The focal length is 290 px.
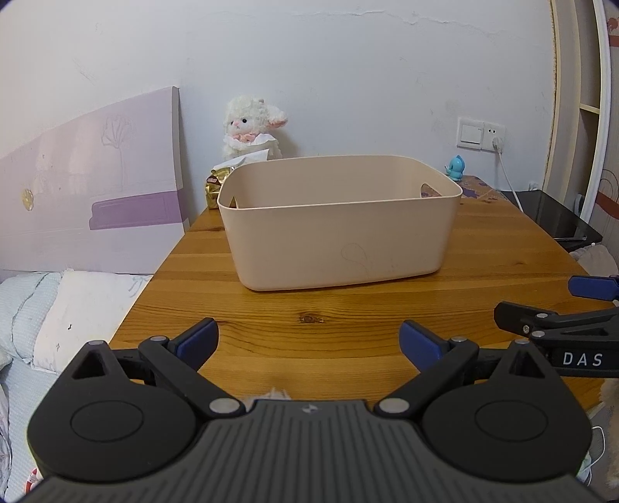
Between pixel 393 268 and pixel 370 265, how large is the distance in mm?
31

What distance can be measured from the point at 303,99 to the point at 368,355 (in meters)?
0.64

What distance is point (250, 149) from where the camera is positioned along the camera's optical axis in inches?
24.16

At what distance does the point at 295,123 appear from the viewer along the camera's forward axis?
0.70m

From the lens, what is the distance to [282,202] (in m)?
0.47

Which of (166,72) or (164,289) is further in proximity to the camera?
(166,72)

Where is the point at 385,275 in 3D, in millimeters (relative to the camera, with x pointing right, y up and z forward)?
(89, -27, 335)

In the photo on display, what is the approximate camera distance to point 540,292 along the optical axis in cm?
30.8

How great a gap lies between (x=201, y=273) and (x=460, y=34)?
85.1cm

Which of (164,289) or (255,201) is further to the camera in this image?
(255,201)

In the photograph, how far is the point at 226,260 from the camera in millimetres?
415

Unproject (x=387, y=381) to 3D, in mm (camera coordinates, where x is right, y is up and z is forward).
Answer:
(70, -115, 234)

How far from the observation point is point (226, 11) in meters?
0.53

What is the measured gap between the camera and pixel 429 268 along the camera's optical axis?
0.34m

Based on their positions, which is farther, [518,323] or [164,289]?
[164,289]

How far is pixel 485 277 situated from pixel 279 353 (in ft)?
0.95

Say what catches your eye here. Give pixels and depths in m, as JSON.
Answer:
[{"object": "beige plastic storage bin", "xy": [339, 224], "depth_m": 0.284}]

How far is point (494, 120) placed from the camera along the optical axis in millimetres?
656
